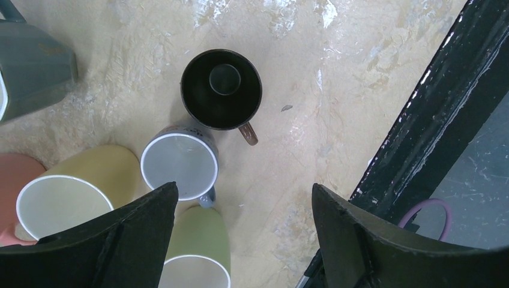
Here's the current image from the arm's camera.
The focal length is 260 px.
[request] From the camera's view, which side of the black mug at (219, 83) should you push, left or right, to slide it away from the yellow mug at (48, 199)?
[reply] Left
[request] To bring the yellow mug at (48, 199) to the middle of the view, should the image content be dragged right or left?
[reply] Right
